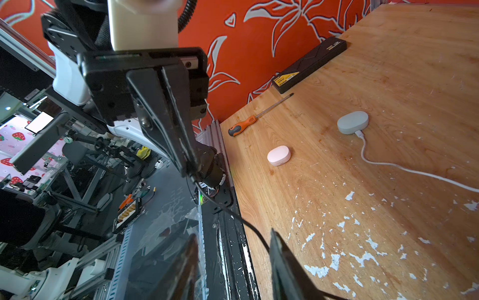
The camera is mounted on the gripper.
> The small grey adapter sits on which side of the fingers, left or right?
Right
> Tell me whether the jaws would still fall short of the small grey adapter once pushed 0.2 meters along their axis. Reply YES or NO.
YES
